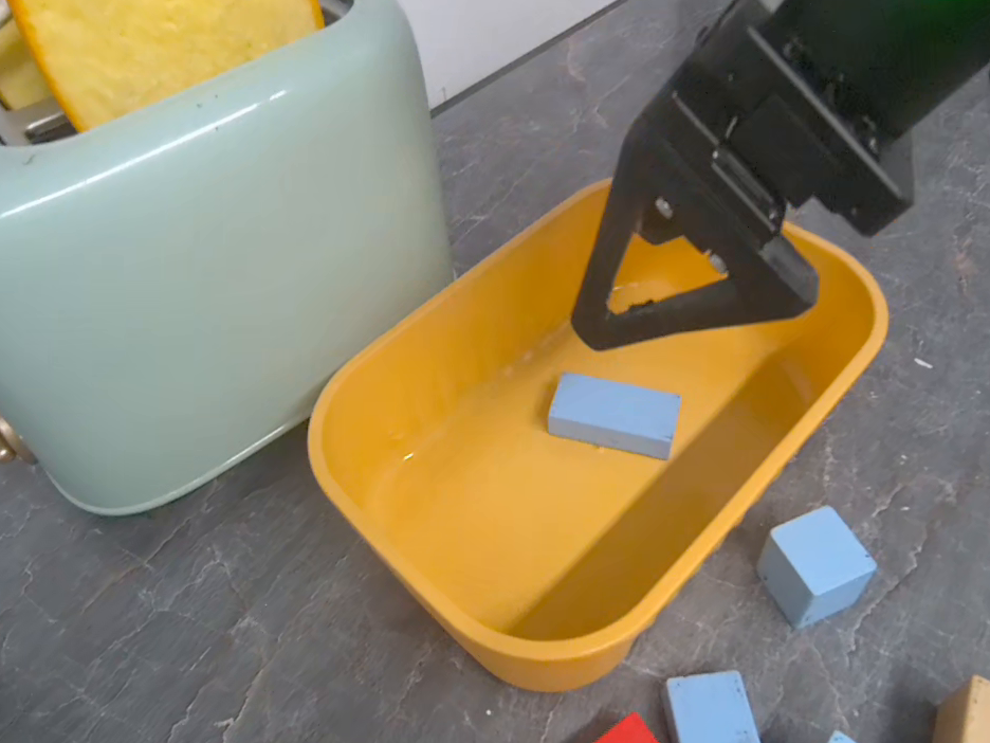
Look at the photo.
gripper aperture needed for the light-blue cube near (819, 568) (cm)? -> roughly 3.9 centimetres
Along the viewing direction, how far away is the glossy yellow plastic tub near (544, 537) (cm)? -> roughly 32.3 centimetres
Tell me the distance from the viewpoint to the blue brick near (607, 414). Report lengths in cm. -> roughly 34.4 centimetres
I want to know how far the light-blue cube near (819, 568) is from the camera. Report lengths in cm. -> roughly 27.6 centimetres
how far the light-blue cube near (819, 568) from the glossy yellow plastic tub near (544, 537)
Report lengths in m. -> roughly 0.114 metres
